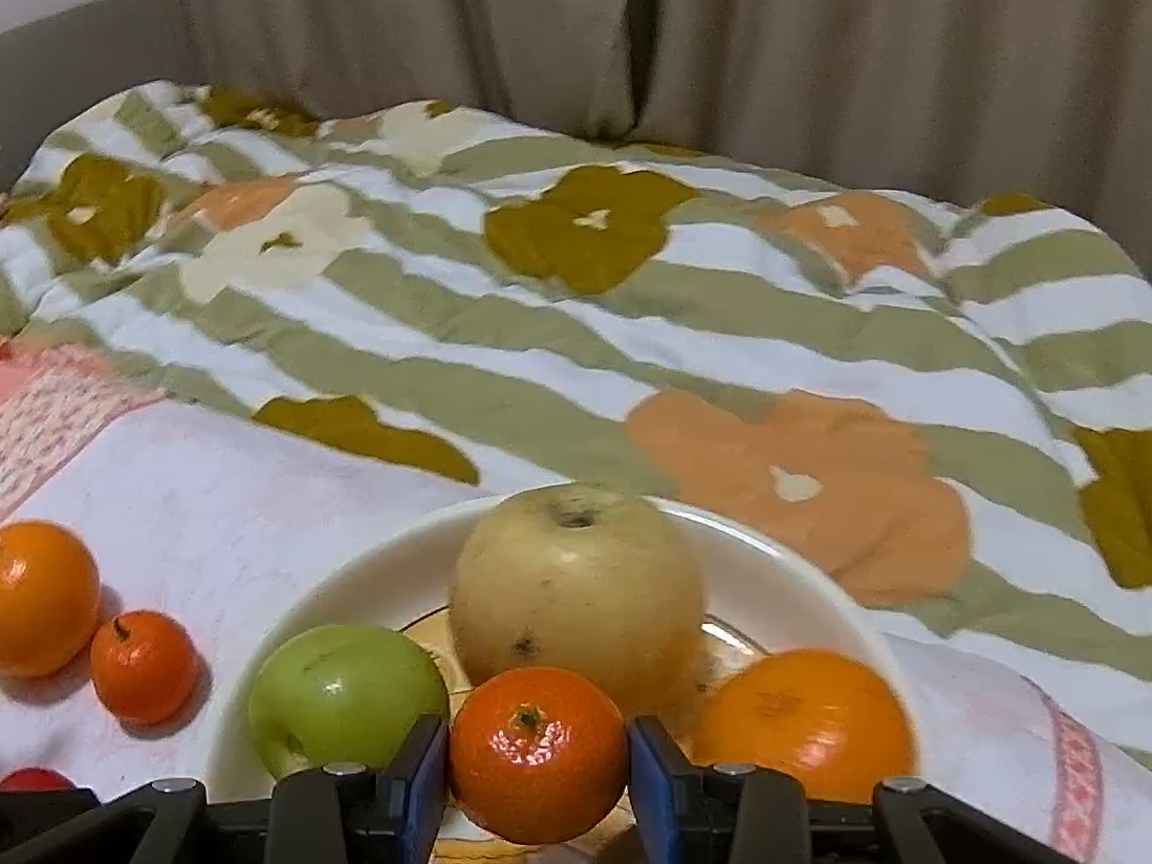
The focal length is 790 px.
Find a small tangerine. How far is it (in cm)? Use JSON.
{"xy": [538, 764], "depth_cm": 12.7}
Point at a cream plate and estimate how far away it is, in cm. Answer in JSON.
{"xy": [328, 592], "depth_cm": 23.9}
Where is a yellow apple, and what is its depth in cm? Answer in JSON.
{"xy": [574, 595], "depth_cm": 19.3}
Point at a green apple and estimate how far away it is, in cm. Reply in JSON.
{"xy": [342, 699], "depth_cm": 18.7}
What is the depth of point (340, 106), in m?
1.395
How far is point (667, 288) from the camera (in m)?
0.737
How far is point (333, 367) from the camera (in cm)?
73.8
